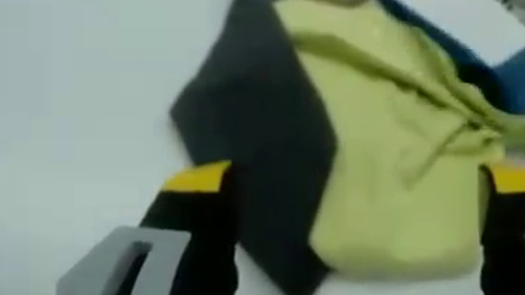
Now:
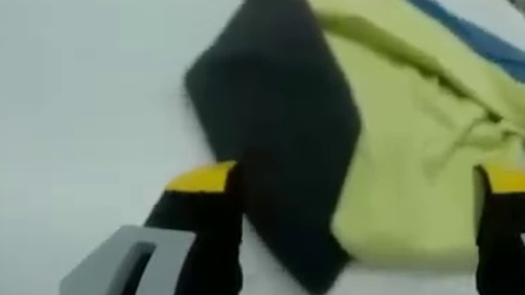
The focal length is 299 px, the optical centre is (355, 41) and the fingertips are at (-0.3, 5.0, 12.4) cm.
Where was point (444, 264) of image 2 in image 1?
[420, 274]
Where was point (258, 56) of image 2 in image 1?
[237, 81]
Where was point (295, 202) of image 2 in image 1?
[276, 216]
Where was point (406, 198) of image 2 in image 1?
[382, 209]
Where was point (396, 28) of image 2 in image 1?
[371, 44]
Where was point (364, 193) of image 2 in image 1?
[341, 205]
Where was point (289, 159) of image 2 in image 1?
[269, 176]
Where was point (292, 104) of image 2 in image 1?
[269, 124]
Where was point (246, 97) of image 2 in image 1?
[226, 121]
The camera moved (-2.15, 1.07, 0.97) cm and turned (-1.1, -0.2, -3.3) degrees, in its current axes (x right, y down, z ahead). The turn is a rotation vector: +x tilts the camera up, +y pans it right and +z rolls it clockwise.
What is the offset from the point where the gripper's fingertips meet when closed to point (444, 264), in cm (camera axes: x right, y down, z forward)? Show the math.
In image 1: (420, 274)
Lens distortion: too large to triangulate
Depth ≈ 14.4 cm
Right of the camera ≈ 5.6 cm
Down from the camera ≈ 14.1 cm
Offset = (right, down, depth) - fingertips = (5.6, 14.1, 14.4) - (-0.3, 5.0, 12.4) = (5.9, 9.1, 2.0) cm
Would the fingertips close on that exact spot? no
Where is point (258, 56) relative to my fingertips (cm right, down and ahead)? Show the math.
In image 1: (237, 81)
Lens distortion: too large to triangulate
Depth ≈ 21.4 cm
Right of the camera ≈ -7.2 cm
Down from the camera ≈ 1.1 cm
Offset = (right, down, depth) - fingertips = (-7.2, 1.1, 21.4) - (-0.3, 5.0, 12.4) = (-6.9, -3.9, 9.0) cm
Would the fingertips close on that exact spot? no
